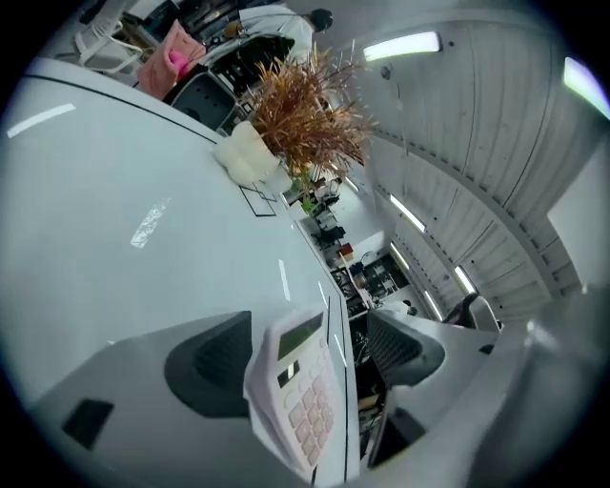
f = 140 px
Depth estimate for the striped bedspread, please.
No striped bedspread visible
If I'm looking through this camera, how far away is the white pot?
0.2 m
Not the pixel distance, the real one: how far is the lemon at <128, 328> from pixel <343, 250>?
Not found
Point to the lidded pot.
Not in the image
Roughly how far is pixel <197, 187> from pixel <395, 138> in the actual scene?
3.4 m
